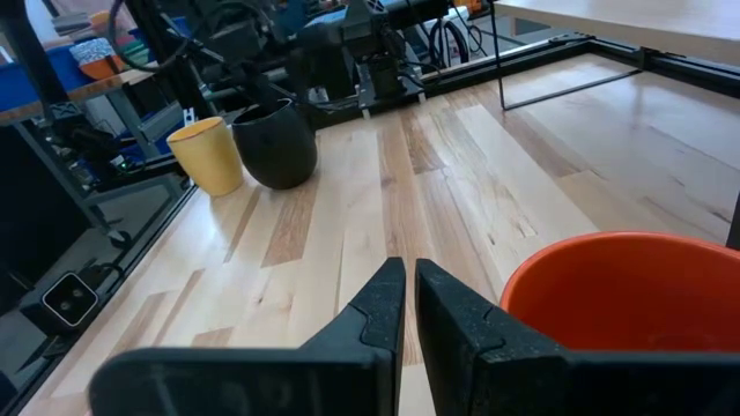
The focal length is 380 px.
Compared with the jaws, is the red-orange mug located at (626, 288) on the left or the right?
right
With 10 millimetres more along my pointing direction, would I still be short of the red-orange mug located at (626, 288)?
yes
